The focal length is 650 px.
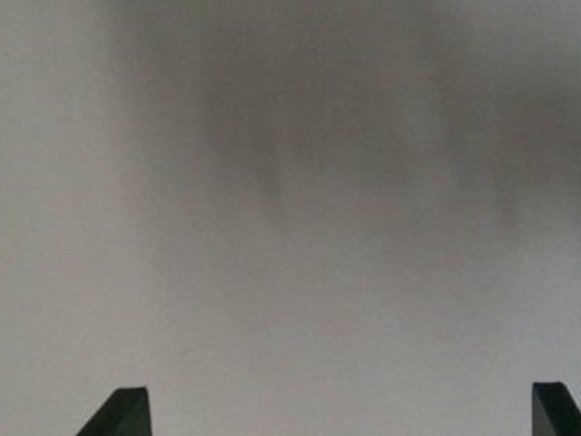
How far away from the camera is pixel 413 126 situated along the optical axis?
9.32 inches

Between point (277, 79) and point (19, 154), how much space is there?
0.14 meters

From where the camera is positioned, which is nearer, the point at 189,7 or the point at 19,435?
the point at 189,7

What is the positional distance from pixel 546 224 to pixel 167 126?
0.524 ft

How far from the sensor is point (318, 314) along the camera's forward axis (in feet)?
0.88

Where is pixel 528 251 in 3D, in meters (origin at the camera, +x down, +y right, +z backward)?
(0.012, 0.087, -0.228)

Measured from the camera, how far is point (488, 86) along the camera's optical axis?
22.2 cm

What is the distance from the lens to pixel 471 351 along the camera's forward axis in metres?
0.24

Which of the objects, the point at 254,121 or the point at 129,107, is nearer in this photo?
the point at 254,121

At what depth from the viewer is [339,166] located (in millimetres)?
252

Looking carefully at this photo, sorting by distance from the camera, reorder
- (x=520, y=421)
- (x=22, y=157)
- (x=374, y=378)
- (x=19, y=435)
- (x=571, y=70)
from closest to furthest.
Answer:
(x=571, y=70), (x=520, y=421), (x=374, y=378), (x=22, y=157), (x=19, y=435)

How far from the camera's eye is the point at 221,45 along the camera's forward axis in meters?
0.26

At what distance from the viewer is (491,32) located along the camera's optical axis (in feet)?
0.71

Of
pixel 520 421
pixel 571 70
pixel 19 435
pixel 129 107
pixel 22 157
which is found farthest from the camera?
pixel 19 435

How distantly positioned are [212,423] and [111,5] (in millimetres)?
186

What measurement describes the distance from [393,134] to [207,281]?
10.5 cm

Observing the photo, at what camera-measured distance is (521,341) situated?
0.775ft

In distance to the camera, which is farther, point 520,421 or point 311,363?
point 311,363

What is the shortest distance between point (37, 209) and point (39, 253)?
0.068 feet

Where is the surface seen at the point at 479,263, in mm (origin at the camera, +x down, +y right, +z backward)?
(17, 71, -237)

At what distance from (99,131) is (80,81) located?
0.02 metres

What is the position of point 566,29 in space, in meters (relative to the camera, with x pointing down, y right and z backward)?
(-0.065, 0.095, -0.207)

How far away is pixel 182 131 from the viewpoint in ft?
0.91
